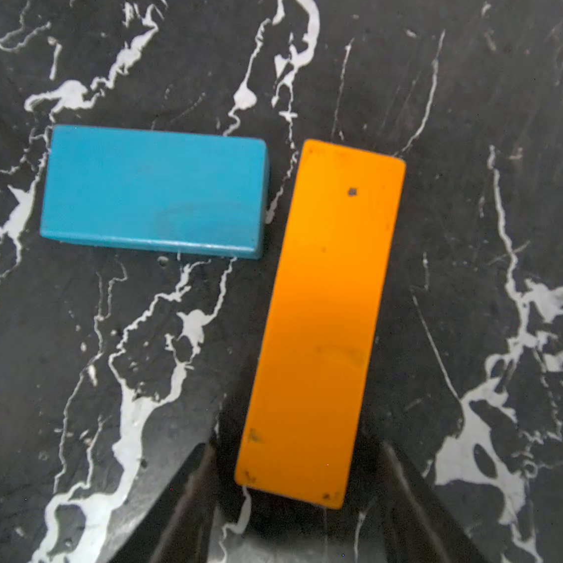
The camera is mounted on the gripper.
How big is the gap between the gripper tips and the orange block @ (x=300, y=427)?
0.7in
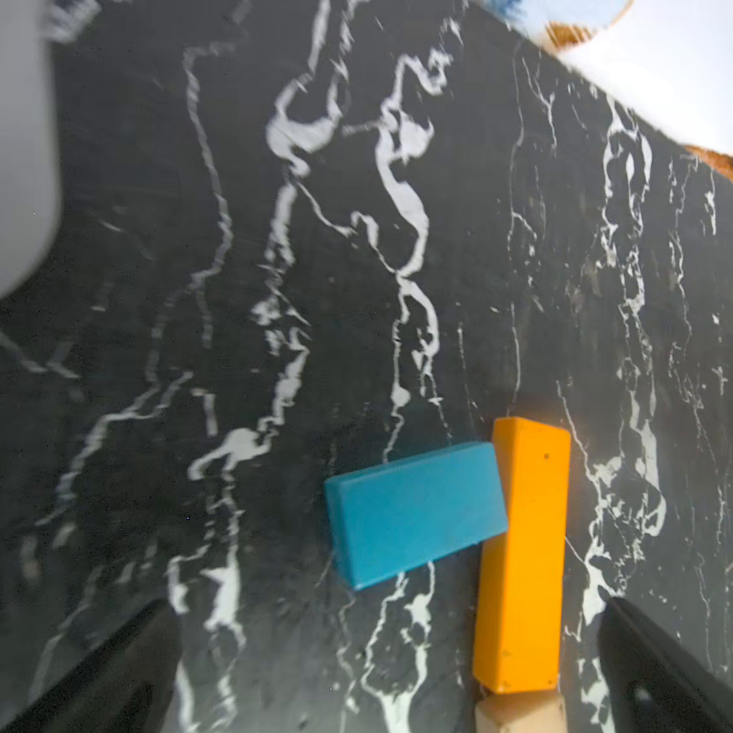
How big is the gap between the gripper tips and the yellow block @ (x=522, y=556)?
3.0in
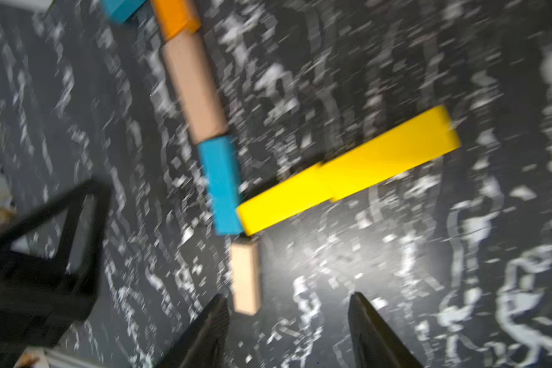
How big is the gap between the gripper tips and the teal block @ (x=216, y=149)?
5.8in
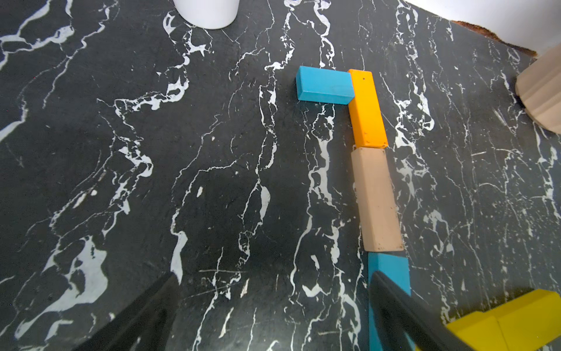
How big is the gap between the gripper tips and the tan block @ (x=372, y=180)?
5.3in
